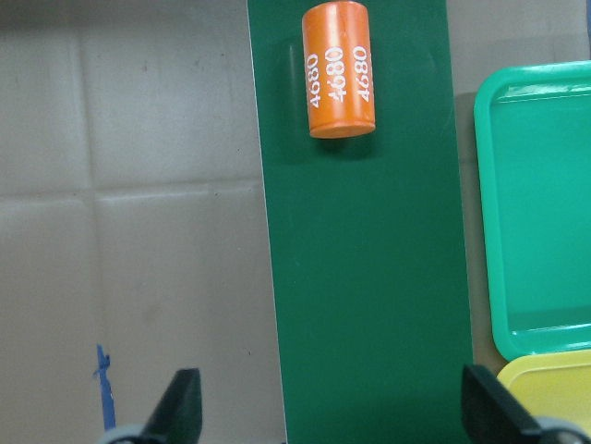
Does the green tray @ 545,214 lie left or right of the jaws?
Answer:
Right.
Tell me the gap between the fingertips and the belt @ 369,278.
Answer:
6.6 in.
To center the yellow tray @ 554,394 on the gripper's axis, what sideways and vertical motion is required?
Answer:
Right: 9.1 in, then down: 5.1 in.
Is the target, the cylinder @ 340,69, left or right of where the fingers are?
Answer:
Right.
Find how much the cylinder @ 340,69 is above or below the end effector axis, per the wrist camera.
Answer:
Up: 5.8 in.
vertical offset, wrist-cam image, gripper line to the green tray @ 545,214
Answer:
Up: 1.7 in.
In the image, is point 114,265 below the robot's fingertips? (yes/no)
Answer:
No.
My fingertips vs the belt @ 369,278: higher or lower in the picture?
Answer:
Lower.
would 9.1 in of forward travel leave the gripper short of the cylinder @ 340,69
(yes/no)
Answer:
No.
